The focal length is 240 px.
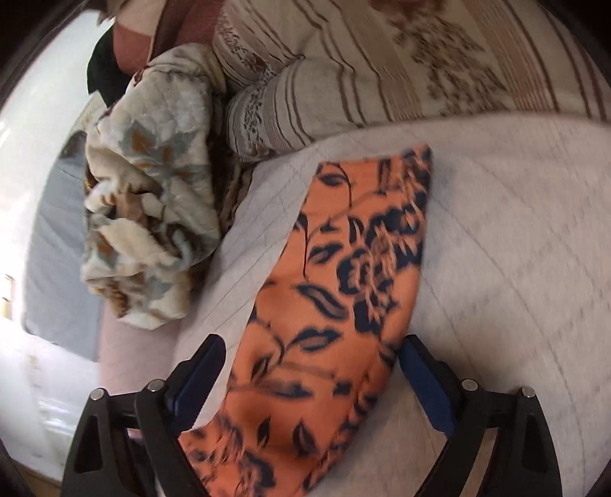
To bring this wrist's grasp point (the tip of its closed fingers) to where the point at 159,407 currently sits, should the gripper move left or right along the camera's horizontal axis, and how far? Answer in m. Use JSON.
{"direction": "left", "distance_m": 0.052}

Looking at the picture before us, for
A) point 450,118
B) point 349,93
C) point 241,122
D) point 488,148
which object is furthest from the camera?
point 241,122

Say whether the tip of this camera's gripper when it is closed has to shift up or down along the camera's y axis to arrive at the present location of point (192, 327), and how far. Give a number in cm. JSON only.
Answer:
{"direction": "down", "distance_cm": 6.8}

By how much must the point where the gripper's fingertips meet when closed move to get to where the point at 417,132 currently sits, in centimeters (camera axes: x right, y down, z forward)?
(8.9, -15.0, 2.6)

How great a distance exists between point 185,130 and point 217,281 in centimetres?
23.0

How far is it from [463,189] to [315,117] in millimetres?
170

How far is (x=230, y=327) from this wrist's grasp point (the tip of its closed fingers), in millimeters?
168

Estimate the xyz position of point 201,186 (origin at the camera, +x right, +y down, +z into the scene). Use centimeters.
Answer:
(-14.5, -11.1, 27.9)

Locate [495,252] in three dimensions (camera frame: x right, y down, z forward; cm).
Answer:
(10.2, -0.9, 9.8)

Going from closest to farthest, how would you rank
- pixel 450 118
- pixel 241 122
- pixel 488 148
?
pixel 488 148 < pixel 450 118 < pixel 241 122

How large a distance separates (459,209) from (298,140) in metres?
0.200

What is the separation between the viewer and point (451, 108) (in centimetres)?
13.2

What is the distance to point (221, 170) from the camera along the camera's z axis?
31.4cm

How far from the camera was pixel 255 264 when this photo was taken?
0.258 meters

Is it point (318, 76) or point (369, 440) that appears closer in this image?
point (369, 440)

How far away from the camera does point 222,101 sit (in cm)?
29.7

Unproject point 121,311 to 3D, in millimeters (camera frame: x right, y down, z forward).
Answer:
(-390, 88, 367)

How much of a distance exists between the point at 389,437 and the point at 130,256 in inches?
13.19

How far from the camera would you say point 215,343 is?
4.02 inches

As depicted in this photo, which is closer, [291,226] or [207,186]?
[291,226]

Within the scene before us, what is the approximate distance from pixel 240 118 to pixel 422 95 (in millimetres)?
251

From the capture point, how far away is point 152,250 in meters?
0.223

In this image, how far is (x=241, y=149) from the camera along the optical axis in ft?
1.006

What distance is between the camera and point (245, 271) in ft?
0.891

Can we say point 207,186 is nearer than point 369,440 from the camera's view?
No

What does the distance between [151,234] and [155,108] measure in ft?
0.625

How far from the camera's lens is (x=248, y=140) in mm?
291
